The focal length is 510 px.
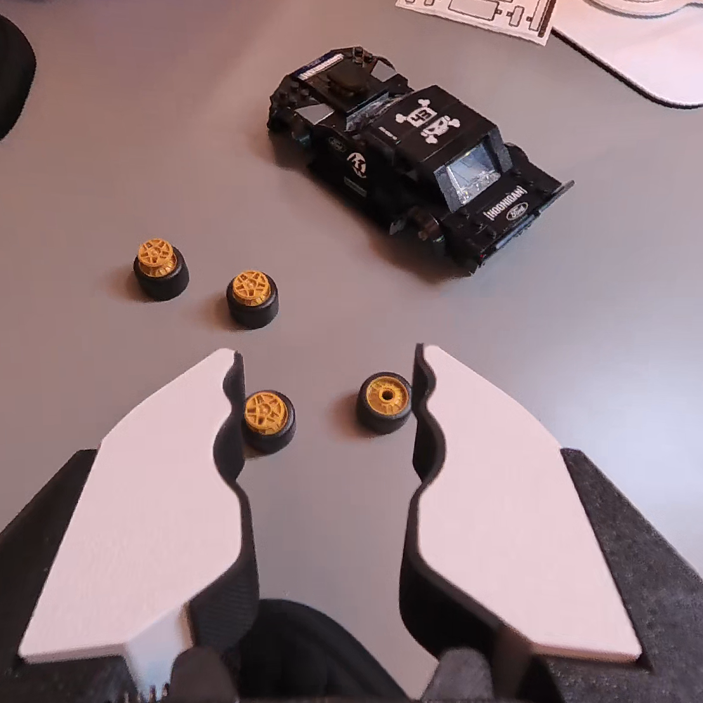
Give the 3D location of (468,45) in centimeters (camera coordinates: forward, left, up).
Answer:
(36.3, -7.6, 20.2)

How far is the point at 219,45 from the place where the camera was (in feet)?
1.14

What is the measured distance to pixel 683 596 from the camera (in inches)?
2.65

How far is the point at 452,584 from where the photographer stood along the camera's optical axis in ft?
0.22

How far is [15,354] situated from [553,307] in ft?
0.84

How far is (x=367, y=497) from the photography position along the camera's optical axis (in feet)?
0.68

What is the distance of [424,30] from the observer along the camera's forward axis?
14.49 inches

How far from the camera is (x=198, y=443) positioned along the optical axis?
0.09 metres

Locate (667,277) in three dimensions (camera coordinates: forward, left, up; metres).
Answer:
(0.275, -0.161, 0.036)

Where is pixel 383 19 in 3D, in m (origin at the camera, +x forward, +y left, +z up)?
(0.372, -0.019, 0.226)

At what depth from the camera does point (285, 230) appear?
273 millimetres

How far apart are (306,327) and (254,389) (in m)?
0.04

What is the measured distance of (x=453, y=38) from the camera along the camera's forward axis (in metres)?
0.36

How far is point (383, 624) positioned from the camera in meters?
0.18
